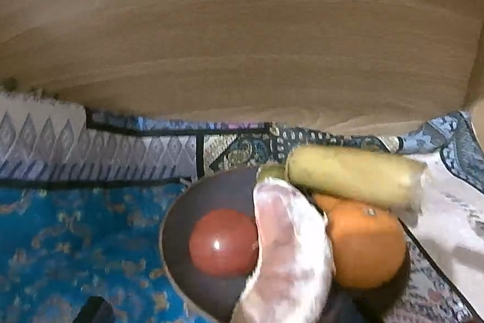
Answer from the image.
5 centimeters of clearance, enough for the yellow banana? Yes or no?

Yes

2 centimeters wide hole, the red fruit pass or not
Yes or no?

No

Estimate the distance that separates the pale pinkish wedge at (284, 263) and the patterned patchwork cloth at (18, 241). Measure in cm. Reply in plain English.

Approximately 18.9 centimeters.

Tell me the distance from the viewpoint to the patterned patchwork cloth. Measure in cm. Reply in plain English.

Close to 21.7 centimeters.

